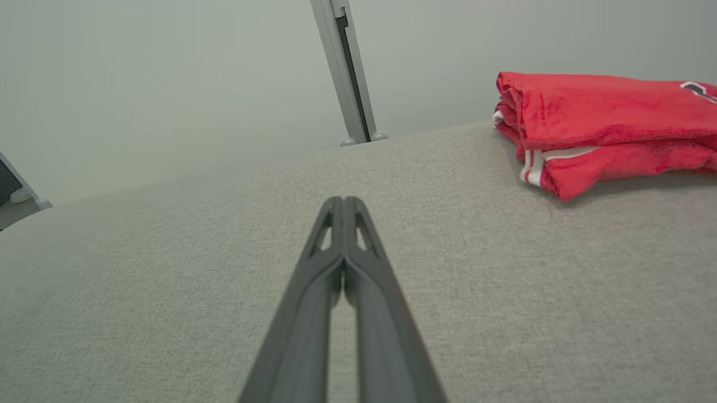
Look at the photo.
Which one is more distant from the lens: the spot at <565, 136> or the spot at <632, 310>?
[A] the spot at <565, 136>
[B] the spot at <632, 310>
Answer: [A] the spot at <565, 136>
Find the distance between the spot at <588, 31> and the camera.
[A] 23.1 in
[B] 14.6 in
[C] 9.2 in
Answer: [A] 23.1 in
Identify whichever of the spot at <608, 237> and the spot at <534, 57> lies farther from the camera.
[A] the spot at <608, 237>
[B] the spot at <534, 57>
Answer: [B] the spot at <534, 57>
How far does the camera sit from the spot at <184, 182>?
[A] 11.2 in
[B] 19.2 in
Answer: [B] 19.2 in
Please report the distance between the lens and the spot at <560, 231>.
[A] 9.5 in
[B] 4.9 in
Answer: [A] 9.5 in
